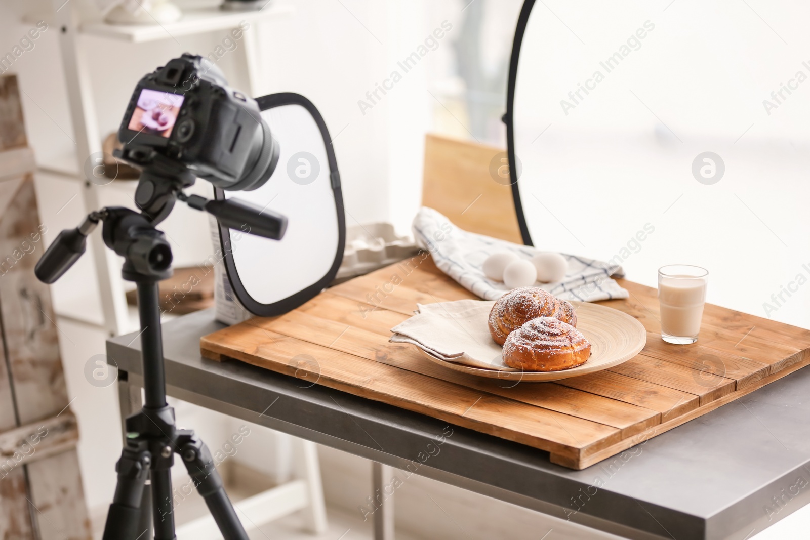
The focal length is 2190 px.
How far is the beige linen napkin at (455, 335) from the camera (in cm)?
274.0
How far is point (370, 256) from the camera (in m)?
3.095
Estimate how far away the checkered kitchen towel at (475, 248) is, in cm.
300.5
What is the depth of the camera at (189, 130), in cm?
246.0
